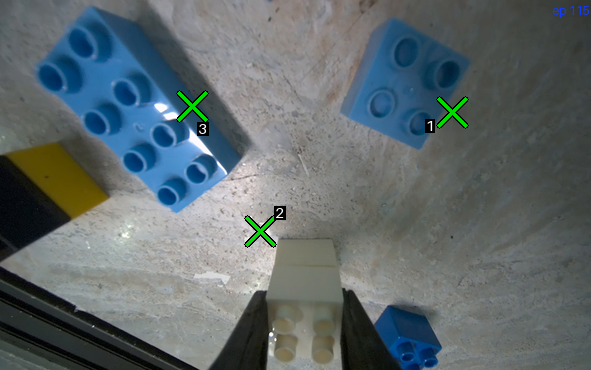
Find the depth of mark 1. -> Around 96 millimeters.
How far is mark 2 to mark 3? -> Approximately 68 millimeters.
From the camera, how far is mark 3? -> 85 millimeters.
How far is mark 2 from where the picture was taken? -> Depth: 118 millimeters.
